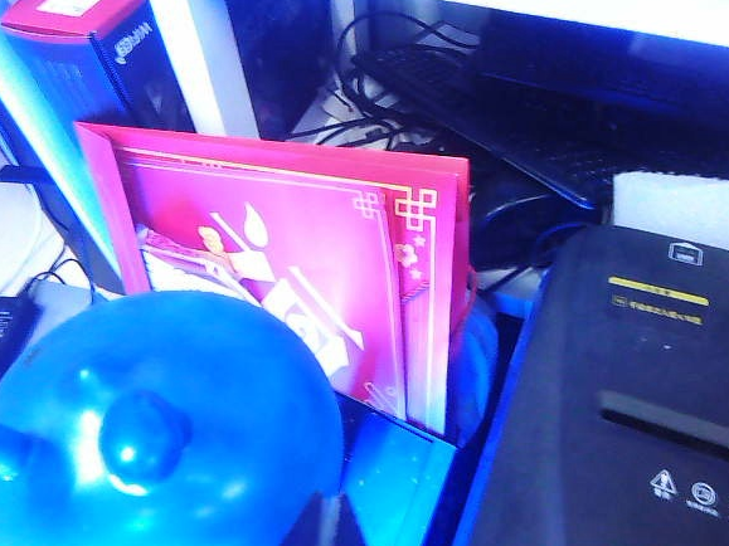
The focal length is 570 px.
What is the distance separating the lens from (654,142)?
0.667m

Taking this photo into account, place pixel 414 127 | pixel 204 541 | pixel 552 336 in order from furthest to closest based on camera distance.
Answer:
pixel 414 127 > pixel 552 336 > pixel 204 541

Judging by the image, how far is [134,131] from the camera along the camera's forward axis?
20.95 inches

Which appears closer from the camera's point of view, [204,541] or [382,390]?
[204,541]

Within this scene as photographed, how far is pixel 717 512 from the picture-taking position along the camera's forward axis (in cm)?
32.3

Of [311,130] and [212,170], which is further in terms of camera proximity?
[311,130]

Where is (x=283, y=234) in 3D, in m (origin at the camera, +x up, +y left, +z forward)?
(0.034, 0.072, 0.517)

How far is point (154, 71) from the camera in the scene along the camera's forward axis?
1.969ft

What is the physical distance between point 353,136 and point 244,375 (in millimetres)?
595

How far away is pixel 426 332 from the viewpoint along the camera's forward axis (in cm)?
51.0

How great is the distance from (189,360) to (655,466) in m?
0.279

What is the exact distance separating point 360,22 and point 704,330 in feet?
2.425

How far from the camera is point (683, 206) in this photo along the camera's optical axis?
1.500ft

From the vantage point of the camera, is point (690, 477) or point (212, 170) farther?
point (212, 170)

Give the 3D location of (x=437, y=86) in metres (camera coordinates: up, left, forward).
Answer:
(0.255, -0.100, 0.784)

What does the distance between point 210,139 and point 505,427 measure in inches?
13.46

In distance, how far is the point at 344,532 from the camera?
0.086 m

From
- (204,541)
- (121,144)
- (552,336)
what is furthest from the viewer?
(121,144)

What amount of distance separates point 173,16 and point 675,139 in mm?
552

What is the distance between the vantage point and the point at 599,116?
26.69 inches

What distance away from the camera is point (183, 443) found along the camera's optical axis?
27.4 centimetres

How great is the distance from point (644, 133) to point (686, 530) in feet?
1.604

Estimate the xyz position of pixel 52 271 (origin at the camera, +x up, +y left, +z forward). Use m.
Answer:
(0.002, 0.423, 0.794)
